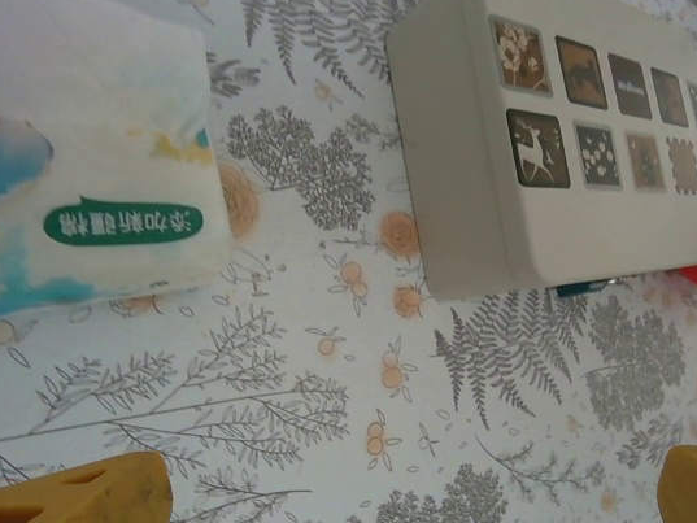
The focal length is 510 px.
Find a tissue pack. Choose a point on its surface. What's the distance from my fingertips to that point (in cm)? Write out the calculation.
Where the fingertips would meet: pixel (413, 474), depth ≈ 9.3 cm
Tissue pack: pixel (85, 168), depth ≈ 15.7 cm
Forward = object depth - fingertip depth = 15.7 - 9.3 = 6.4 cm
Right of the fingertips ≈ -10.0 cm
Down from the fingertips ≈ -7.1 cm
Distance = √(forward² + right² + down²) = √(6.4² + (-10.0)² + (-7.1)²) = 13.8 cm
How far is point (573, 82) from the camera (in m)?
0.279
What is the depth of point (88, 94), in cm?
15.7
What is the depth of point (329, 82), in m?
0.289
